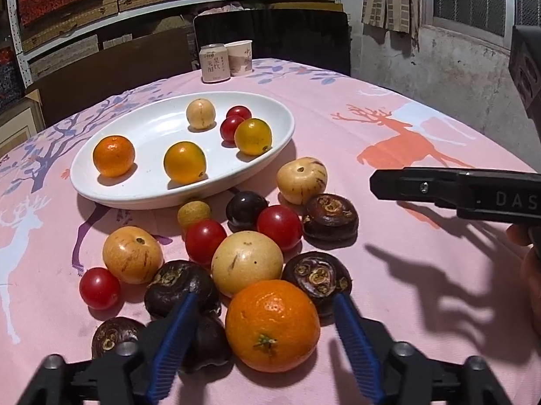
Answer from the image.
Tell me if the orange would slide into a 3 cm opening without touching the sides.
No

Farther one, the orange or the desk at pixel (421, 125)?
The desk

